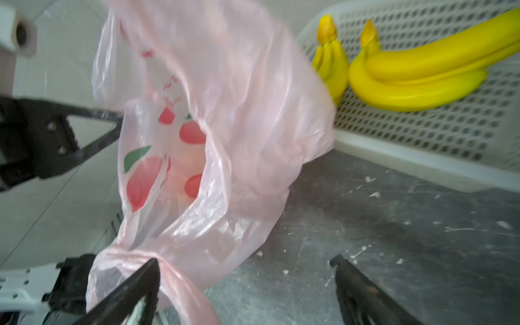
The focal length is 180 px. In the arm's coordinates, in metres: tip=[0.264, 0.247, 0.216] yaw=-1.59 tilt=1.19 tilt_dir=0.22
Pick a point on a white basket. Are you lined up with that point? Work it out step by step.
White basket: at (454, 145)
Where the gripper would land, going straight down: (330, 295)
Offset right in the picture: about 0.194 m
Offset up in the picture: about 0.148 m
Picture right, in the arm's axes = (cos(yaw), sin(yaw)) = (cos(-1.59), sin(-1.59)) = (-0.019, -1.000)
Picture up, in the arm's axes = (-sin(yaw), cos(yaw)) = (1.000, -0.019)
Move = offset right * picture right + offset up * picture up = 0.194 * (-0.019, -1.000) + 0.148 * (1.000, -0.019) = (0.144, -0.197) m
New position = tip + move = (0.264, 0.247) + (0.144, -0.197) = (0.408, 0.050) m
Length of the move = sqrt(0.144^2 + (-0.197)^2) = 0.244 m
Lined up (within 0.02 m)? 0.244 >= 0.02, so no
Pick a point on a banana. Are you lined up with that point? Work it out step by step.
Banana: at (437, 58)
Where the gripper would land, going straight down: (330, 295)
Offset right in the picture: about 0.192 m
Offset up in the picture: about 0.207 m
Picture right, in the arm's axes = (cos(yaw), sin(yaw)) = (cos(-1.59), sin(-1.59)) = (-0.019, -1.000)
Picture up, in the arm's axes = (-sin(yaw), cos(yaw)) = (1.000, -0.019)
Move = offset right * picture right + offset up * picture up = 0.192 * (-0.019, -1.000) + 0.207 * (1.000, -0.019) = (0.203, -0.196) m
New position = tip + move = (0.264, 0.247) + (0.203, -0.196) = (0.467, 0.051) m
Length of the move = sqrt(0.203^2 + (-0.196)^2) = 0.282 m
Lined up (within 0.02 m)? 0.282 >= 0.02, so no
